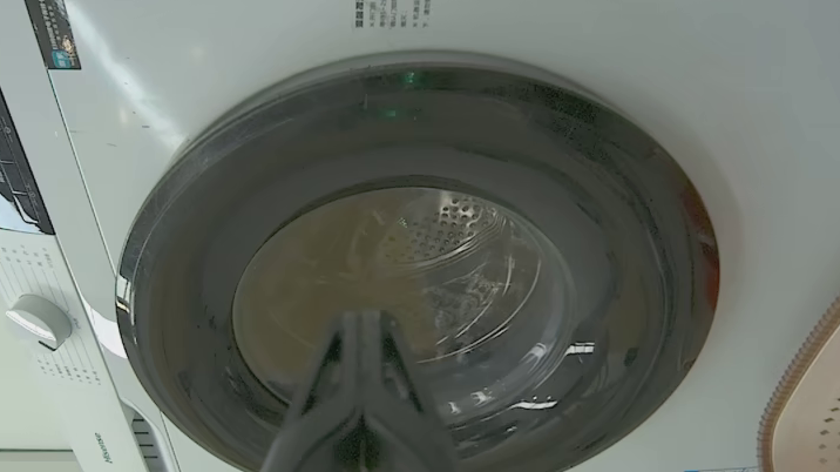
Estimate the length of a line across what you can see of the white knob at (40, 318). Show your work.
Actual span ~ 5.2 cm
Edge pixels: (18, 300), (65, 339)
Span in the image = sqrt((65 - 18)**2 + (339 - 300)**2) = 61 px
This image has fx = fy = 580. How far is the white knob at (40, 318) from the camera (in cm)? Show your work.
Depth = focal length * actual span / span in the image = 580 * 5.2 / 61 = 49.4 cm
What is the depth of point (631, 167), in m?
0.382
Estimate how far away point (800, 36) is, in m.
0.368
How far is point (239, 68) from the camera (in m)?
0.381
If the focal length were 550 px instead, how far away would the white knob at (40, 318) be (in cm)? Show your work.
Depth = focal length * actual span / span in the image = 550 * 5.2 / 61 = 46.9 cm
